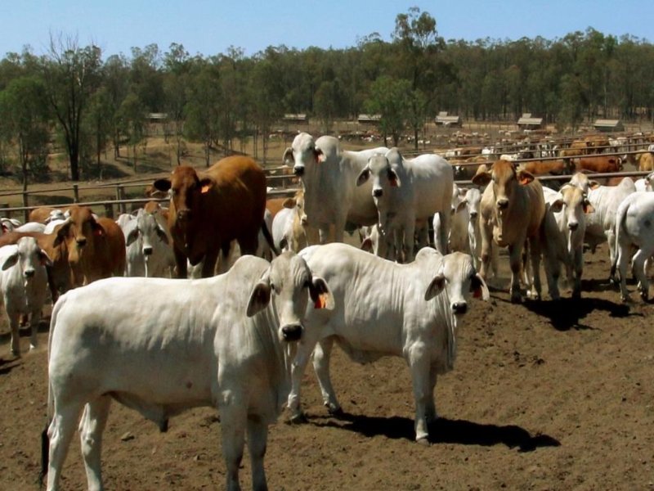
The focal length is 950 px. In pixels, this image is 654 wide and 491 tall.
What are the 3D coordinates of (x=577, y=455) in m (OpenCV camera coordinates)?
(2.03, 1.70, 7.67)

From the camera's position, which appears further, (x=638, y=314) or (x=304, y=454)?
(x=638, y=314)

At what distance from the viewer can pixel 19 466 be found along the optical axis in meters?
8.68

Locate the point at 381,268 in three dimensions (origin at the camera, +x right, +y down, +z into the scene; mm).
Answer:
(514, 212, 8945)

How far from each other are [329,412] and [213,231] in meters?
3.68

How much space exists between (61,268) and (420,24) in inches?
2404

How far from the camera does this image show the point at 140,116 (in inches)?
2292

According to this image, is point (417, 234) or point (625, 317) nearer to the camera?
point (625, 317)

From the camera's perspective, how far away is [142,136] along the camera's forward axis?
2251 inches

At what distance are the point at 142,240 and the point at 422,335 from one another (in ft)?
22.3

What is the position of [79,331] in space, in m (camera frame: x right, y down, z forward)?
(-1.73, 0.60, 6.61)

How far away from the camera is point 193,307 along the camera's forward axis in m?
6.74

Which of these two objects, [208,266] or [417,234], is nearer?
[208,266]

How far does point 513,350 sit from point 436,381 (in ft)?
7.25

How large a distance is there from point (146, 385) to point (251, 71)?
7408cm

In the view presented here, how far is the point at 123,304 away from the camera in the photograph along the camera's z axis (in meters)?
6.71

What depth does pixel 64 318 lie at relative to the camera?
6676 millimetres

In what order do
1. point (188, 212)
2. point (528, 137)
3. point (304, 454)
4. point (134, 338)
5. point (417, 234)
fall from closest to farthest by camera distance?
1. point (134, 338)
2. point (304, 454)
3. point (188, 212)
4. point (417, 234)
5. point (528, 137)

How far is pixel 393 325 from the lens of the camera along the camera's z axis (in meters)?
8.66

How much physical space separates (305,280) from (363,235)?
12079mm

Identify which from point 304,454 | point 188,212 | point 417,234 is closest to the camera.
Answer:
point 304,454

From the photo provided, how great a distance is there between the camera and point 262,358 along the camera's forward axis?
659cm

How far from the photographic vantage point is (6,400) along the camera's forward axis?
10695mm
